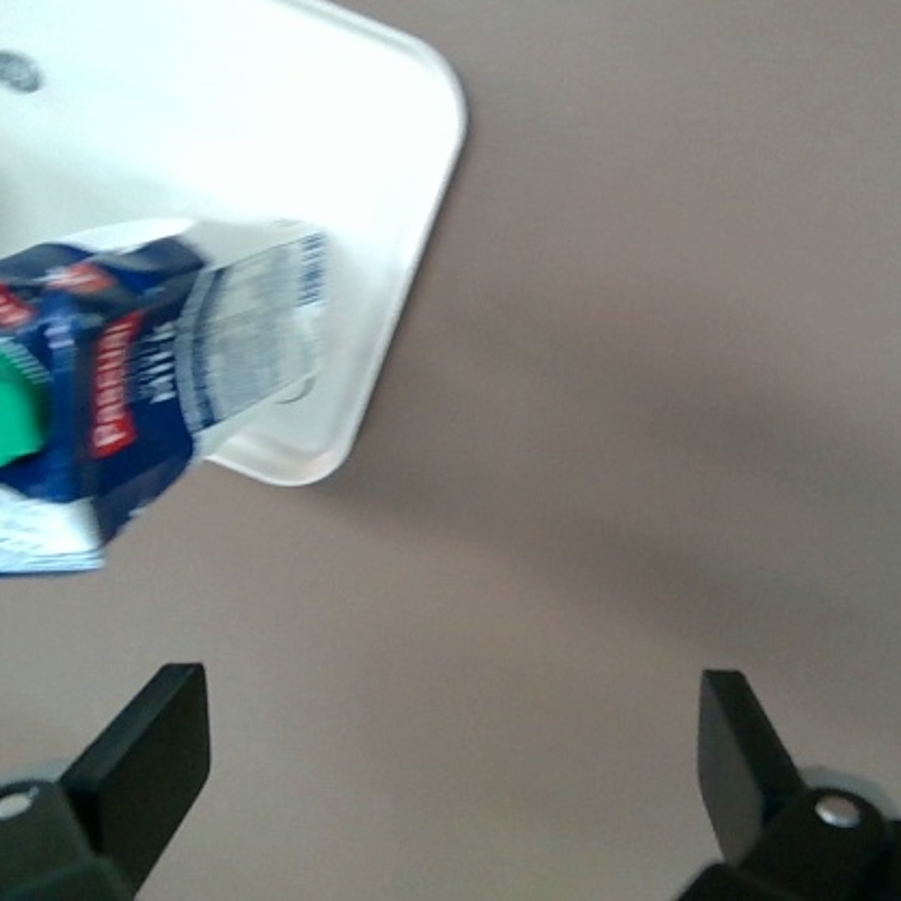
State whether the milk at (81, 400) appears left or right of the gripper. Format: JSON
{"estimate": "left"}
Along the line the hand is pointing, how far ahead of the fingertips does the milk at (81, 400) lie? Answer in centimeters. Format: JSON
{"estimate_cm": 6.4}
